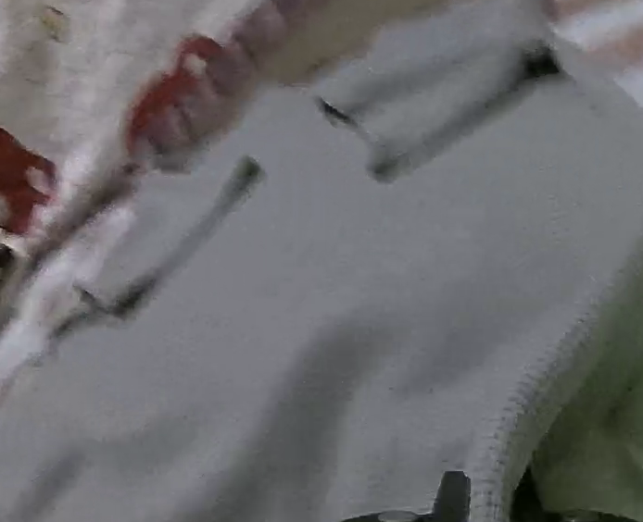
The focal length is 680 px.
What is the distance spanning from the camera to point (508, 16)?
1.704 feet

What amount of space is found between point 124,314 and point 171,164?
365 mm

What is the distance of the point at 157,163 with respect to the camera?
0.868m

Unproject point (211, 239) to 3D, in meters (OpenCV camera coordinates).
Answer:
(-0.086, -0.018, 0.533)

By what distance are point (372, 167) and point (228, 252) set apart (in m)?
0.120

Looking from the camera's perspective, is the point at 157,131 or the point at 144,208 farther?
the point at 157,131

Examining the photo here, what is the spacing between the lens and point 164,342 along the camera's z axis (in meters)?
0.431

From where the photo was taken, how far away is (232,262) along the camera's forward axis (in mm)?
468

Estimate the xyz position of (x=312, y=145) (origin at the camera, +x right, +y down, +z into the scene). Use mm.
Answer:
(-9, -94, 563)

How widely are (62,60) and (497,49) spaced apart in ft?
1.932

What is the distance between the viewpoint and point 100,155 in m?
0.875

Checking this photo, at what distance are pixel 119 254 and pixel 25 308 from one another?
0.262 meters

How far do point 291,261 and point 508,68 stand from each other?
0.592 feet

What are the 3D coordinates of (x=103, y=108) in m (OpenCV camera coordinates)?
(-0.285, -0.195, 0.840)

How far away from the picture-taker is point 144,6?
76.1cm

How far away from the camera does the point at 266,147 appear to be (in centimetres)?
63.7

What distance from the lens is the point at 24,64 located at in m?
0.819

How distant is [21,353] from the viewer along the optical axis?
0.683m

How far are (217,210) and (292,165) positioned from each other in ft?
0.243
